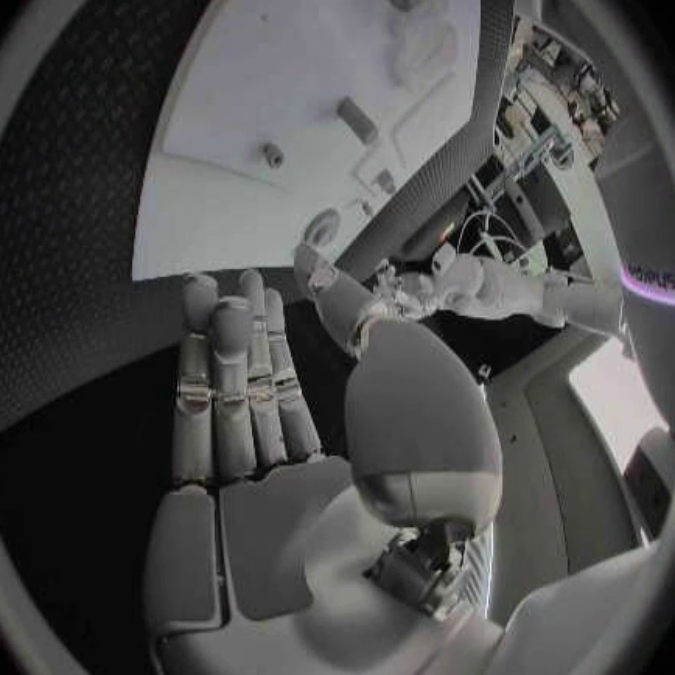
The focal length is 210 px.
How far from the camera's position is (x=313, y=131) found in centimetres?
14.9

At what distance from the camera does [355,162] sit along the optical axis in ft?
0.737

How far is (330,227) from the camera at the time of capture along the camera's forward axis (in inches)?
11.72

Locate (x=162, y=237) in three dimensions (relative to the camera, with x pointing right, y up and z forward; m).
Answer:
(-0.149, 0.070, 0.132)

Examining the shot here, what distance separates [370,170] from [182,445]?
1.019 ft

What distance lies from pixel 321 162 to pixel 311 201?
5.2cm

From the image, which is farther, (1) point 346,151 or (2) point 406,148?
(2) point 406,148

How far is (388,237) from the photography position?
24.06 inches

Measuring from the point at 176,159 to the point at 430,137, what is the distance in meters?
0.346

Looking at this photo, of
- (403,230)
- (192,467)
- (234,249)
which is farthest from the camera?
(403,230)

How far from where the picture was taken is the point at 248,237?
21.4 cm

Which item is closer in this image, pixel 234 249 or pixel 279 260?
pixel 234 249

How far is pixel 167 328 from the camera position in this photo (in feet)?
0.775

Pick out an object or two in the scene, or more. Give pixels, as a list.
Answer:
- board [255, 106]

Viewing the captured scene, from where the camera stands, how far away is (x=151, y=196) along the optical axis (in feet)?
0.327

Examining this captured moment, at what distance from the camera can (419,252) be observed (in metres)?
1.741

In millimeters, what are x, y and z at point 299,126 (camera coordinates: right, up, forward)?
(-29, 138, 136)

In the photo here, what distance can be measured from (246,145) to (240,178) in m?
0.029
